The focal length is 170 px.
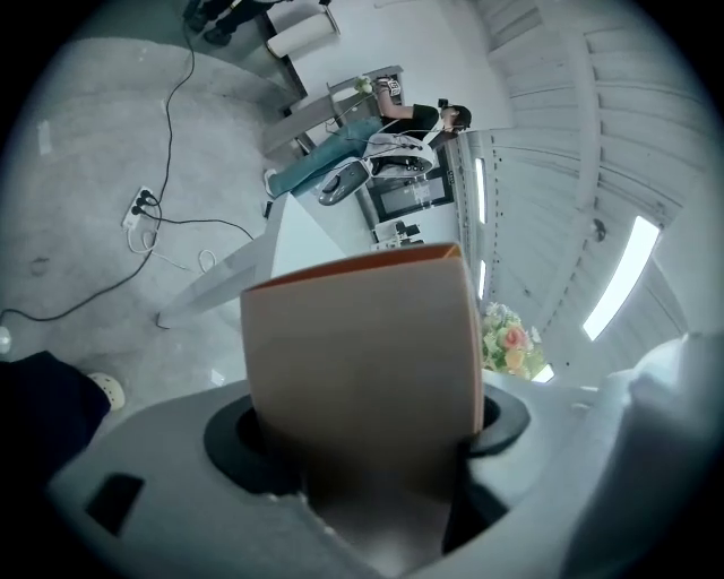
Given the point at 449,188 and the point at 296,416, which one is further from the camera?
the point at 449,188

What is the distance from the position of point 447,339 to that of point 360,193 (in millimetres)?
4888

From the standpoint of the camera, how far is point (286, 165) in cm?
139.4

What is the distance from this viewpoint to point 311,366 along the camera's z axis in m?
0.066

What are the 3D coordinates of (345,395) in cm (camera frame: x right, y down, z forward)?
(-0.9, 4.6, 6.4)

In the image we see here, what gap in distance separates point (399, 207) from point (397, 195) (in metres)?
0.361

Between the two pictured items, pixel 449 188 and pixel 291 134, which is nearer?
pixel 291 134

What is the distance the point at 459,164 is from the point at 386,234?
273.5 cm

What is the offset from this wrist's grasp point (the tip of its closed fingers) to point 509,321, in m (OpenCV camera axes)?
(0.291, 0.022, 0.184)

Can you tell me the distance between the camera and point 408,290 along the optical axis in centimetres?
6.5

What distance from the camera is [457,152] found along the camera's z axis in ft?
10.339

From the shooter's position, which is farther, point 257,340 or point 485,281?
point 485,281

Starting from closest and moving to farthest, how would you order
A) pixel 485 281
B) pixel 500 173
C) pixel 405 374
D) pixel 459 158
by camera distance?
1. pixel 405 374
2. pixel 500 173
3. pixel 459 158
4. pixel 485 281

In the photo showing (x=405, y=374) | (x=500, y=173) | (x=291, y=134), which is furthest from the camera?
(x=500, y=173)

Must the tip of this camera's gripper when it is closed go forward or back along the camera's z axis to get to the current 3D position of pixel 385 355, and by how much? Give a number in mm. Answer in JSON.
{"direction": "back", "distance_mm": 46}

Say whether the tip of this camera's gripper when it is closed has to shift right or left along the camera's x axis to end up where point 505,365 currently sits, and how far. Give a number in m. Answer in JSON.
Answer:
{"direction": "right", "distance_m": 0.287}

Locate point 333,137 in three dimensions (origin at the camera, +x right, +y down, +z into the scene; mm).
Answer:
(-227, -987, 905)

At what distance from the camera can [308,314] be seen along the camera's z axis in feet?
0.223

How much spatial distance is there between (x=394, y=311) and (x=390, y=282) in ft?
0.038

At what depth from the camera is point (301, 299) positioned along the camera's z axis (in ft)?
0.226

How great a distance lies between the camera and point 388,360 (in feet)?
0.209

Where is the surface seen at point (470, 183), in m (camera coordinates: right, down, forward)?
(2.390, -2.391, 3.268)

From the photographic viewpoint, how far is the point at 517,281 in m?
2.726

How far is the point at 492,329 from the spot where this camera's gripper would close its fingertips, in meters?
0.321

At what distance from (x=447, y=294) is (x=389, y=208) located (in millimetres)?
5140

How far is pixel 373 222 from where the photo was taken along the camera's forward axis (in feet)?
15.916

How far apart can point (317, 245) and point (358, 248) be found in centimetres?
316.9
